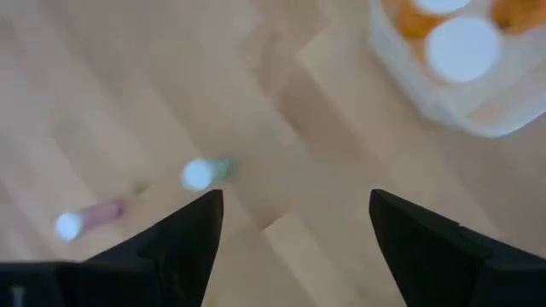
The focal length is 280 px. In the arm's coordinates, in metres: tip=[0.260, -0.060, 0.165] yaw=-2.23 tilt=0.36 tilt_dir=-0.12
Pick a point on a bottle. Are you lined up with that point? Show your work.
Bottle: at (421, 14)
Where the gripper would land: (315, 162)
Gap right in the image ≈ 0.078 m
Gap up in the image ≈ 0.113 m
Image right, in the arm's axes = (cos(yaw), sin(yaw)) = (cos(-2.23), sin(-2.23)) = (-0.612, -0.790)
Image up, in the arm's axes = (-sin(yaw), cos(yaw)) = (0.790, -0.612)
Move = gap right × image right + gap up × image up = 0.078 × (-0.612, -0.790) + 0.113 × (0.790, -0.612) = (0.042, -0.131) m
Target = tip + move = (0.260, -0.060) + (0.042, -0.131) = (0.302, -0.191) m
Distance to move = √(0.042² + (-0.131)²) = 0.138 m
Lined up (within 0.02 m)? 0.138 ≥ 0.02, so no
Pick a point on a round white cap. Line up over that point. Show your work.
Round white cap: at (69, 223)
Where the gripper would land: (315, 162)
Gap right in the image ≈ -0.231 m
Gap up in the image ≈ -0.058 m
Image right, in the arm's axes = (cos(yaw), sin(yaw)) = (cos(-2.23), sin(-2.23)) = (-0.612, -0.790)
Image up, in the arm's axes = (-sin(yaw), cos(yaw)) = (0.790, -0.612)
Move = gap right × image right + gap up × image up = -0.231 × (-0.612, -0.790) + (-0.058) × (0.790, -0.612) = (0.096, 0.218) m
Target = tip + move = (0.260, -0.060) + (0.096, 0.218) = (0.356, 0.158) m
Distance to move = √(0.096² + 0.218²) = 0.238 m
Lined up before the move (within 0.02 m)? 0.238 ≥ 0.02, so no
